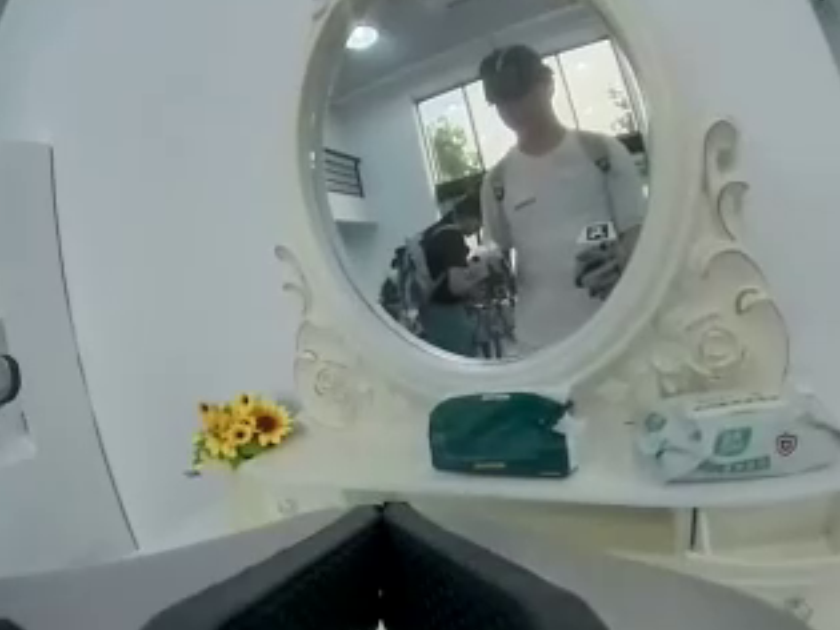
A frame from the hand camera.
[INFO] the pouch est. width: 0.086 m.
